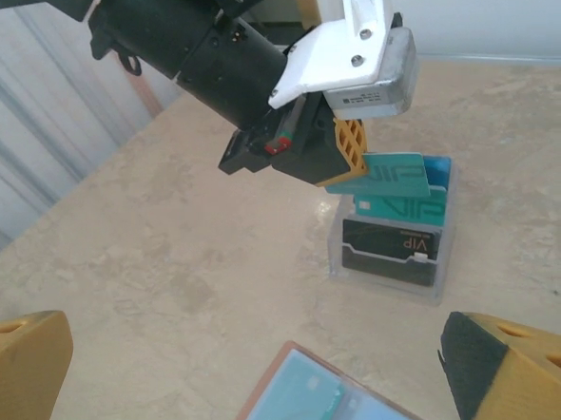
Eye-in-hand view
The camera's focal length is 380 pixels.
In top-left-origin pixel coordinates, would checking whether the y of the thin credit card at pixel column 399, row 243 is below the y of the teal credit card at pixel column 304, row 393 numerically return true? yes
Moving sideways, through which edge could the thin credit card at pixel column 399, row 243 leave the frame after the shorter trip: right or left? right
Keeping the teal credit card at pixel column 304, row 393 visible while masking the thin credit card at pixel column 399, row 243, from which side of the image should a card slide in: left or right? right
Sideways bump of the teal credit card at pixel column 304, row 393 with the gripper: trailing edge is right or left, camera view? left
